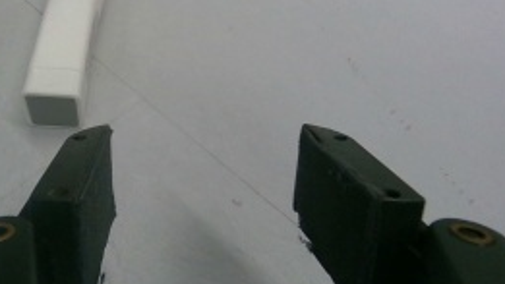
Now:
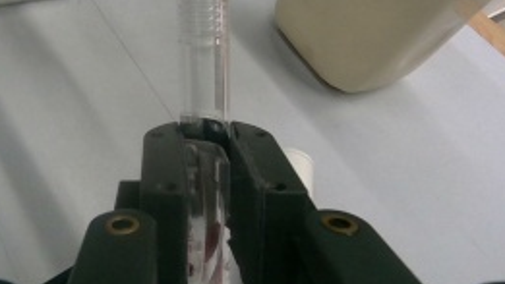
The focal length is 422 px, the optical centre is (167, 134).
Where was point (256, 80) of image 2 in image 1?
out of view
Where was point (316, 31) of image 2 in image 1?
out of view
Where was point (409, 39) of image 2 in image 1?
out of view
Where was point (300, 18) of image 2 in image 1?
out of view
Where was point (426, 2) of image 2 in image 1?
out of view
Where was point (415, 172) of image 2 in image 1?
out of view
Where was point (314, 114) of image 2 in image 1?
out of view
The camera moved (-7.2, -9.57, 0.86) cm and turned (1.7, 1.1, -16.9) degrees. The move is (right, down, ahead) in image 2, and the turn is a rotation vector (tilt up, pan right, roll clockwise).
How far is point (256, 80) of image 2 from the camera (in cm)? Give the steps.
In image 1: out of view, so can't triangulate
Estimated depth ≈ 23.7 cm
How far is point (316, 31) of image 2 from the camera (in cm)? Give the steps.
In image 1: out of view, so can't triangulate
Estimated depth ≈ 23.6 cm
